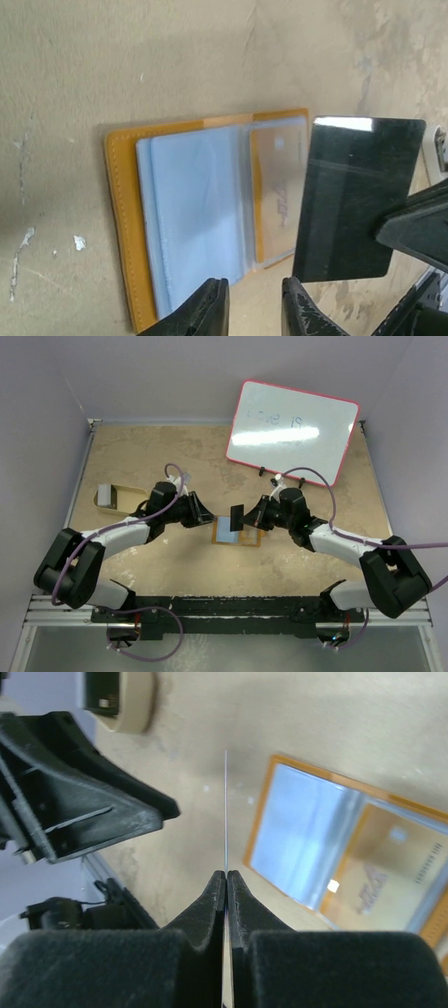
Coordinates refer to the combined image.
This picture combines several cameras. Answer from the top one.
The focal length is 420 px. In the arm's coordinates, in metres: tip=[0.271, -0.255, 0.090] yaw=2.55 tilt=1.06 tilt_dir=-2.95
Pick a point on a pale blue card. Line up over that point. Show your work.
Pale blue card: pixel (193, 223)
Where the gripper would land: (127, 251)
Error right in the picture ≈ 0.042 m
Error up in the picture ≈ 0.008 m
Picture right, in the arm's axes = (cos(yaw), sin(yaw)) = (cos(2.55), sin(2.55)) = (-0.830, 0.558)
Picture up, in the arm's axes = (-sin(yaw), cos(yaw)) = (-0.558, -0.830)
Move = error right × picture right + error up × picture up = 0.042 × (-0.830, 0.558) + 0.008 × (-0.558, -0.830) = (-0.039, 0.017) m
New position = tip + move = (0.271, -0.255) + (-0.039, 0.017) = (0.232, -0.238) m
Distance to move = √((-0.039)² + 0.017²) = 0.043 m
Lined up already (within 0.02 m)? 0.043 ≥ 0.02, so no
